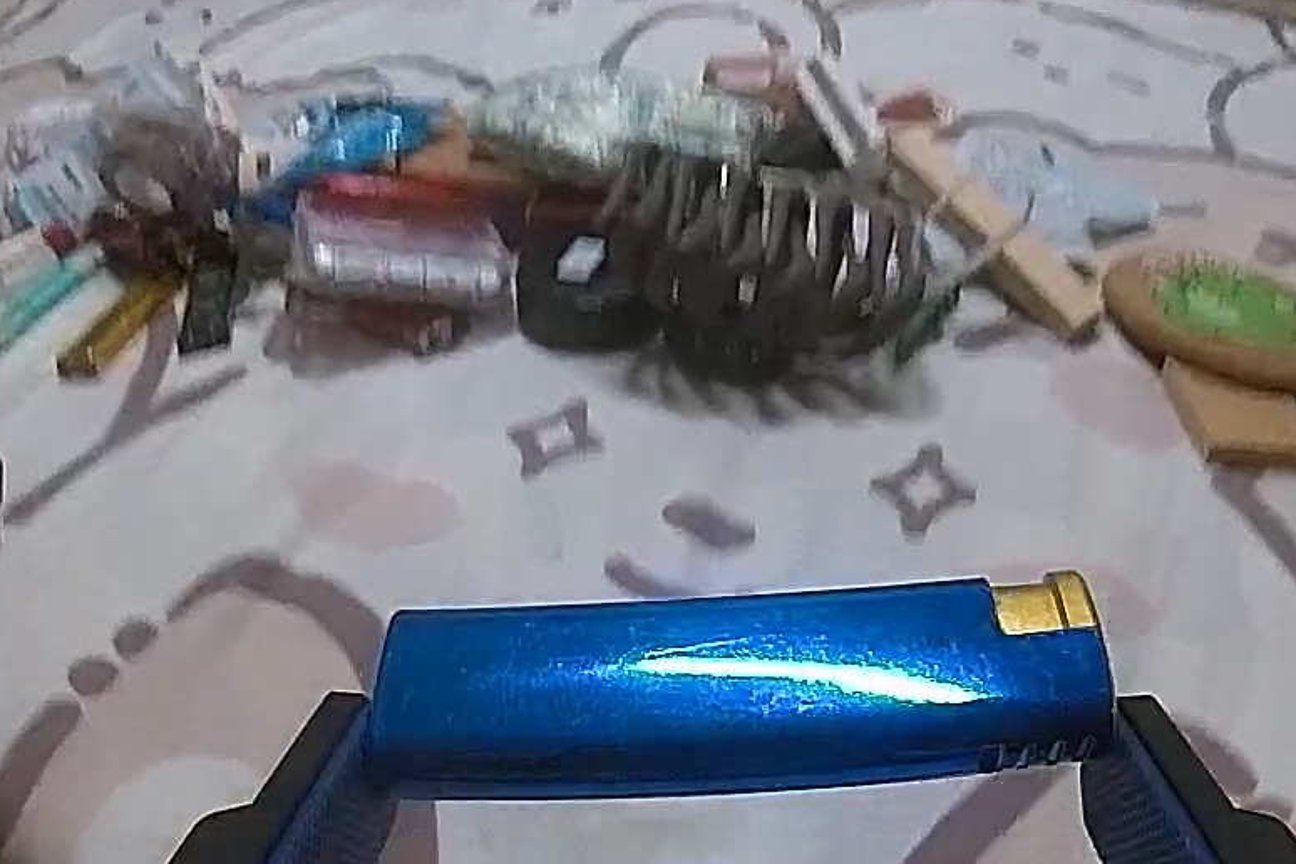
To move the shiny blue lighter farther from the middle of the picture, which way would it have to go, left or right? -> right
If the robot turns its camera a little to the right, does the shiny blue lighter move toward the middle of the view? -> yes
